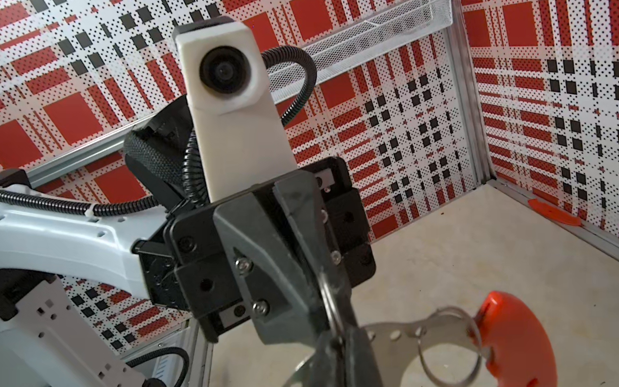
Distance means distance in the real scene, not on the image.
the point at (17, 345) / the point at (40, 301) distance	4.1 cm
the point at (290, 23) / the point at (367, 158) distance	32.3 cm
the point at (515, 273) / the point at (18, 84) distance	91.7 cm
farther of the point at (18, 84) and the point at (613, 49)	the point at (18, 84)
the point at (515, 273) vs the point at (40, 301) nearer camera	the point at (40, 301)
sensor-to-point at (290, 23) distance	64.3 cm
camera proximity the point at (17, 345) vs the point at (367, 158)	the point at (17, 345)
